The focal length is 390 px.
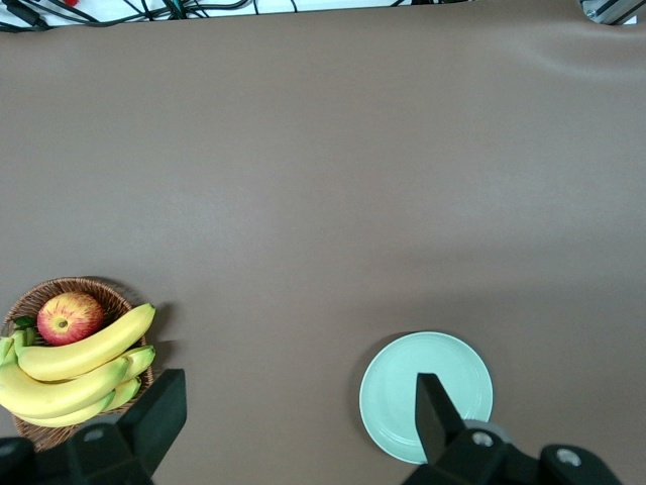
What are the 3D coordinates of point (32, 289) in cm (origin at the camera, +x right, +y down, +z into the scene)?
(-41.2, 6.0, 54.4)

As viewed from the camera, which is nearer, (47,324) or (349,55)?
(47,324)

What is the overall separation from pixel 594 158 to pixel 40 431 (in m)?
0.909

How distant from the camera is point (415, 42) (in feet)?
1.929

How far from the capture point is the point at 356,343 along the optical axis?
59.4 centimetres

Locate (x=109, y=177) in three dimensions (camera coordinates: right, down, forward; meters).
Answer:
(-0.323, -0.104, 0.580)

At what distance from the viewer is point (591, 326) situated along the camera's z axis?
1.976 feet

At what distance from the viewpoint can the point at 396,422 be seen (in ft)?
1.950

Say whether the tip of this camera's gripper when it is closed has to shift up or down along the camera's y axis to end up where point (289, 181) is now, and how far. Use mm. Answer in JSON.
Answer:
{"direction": "up", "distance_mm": 160}

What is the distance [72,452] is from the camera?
97 mm

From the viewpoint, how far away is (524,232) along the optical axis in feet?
1.958

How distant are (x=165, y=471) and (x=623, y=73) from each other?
92.8cm

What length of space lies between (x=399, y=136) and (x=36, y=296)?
1.877 feet

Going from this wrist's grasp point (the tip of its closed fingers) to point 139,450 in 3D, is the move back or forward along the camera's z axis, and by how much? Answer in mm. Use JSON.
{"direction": "back", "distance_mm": 50}

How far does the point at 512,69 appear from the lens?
592 mm

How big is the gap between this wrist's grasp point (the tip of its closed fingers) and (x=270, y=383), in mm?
458

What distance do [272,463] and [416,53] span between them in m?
0.661

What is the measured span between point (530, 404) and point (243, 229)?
1.695 ft

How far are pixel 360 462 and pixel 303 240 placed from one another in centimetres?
35.1

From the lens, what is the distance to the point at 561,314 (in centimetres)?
60.1

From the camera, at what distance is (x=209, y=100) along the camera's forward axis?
0.581 metres

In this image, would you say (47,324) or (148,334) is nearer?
(47,324)

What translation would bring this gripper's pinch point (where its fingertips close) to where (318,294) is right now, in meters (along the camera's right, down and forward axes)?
(-0.001, 0.010, 0.427)

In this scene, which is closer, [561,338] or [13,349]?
[13,349]

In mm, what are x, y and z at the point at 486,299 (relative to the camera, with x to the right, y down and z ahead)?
(245, 81, 597)
